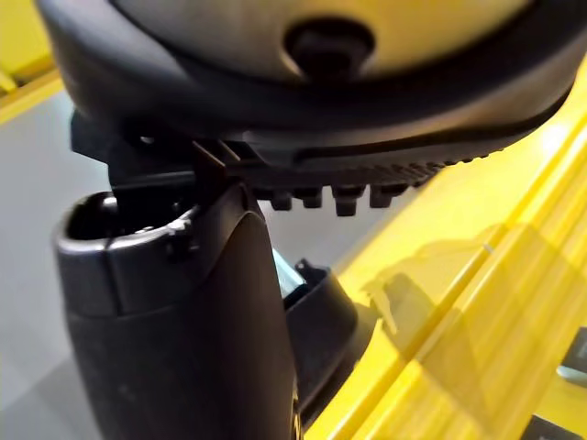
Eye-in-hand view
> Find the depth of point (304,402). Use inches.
4.1 in
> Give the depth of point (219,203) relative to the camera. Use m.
0.058 m
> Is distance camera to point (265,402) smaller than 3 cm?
No
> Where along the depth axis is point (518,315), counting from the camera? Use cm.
10.9 cm
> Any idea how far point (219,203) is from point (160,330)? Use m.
0.026 m
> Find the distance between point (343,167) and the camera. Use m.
0.070 m
